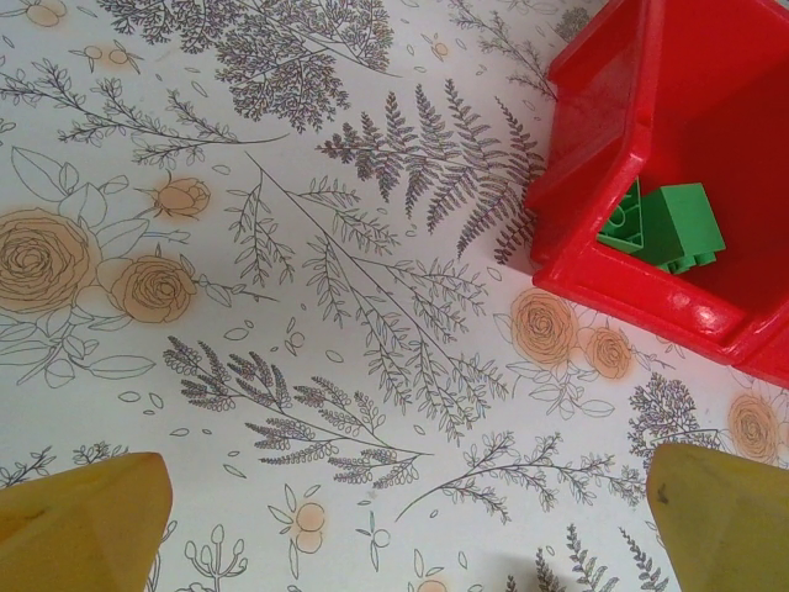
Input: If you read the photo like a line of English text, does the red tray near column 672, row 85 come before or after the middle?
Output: after
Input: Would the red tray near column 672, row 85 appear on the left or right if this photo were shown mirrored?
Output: left
